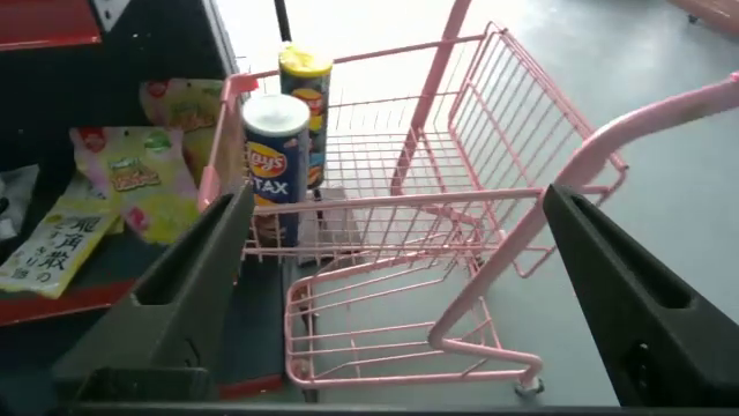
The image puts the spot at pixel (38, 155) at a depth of 2.4 feet.
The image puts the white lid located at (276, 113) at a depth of 1.2 feet.
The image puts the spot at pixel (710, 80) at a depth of 6.5 feet.
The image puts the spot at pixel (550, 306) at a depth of 3.7 feet.
